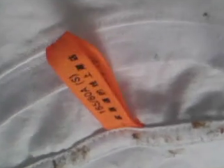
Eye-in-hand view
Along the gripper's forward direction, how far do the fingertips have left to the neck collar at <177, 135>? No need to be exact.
About 2 cm along the axis.
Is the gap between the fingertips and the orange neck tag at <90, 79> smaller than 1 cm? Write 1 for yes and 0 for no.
0
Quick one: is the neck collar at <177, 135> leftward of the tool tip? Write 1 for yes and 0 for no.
0
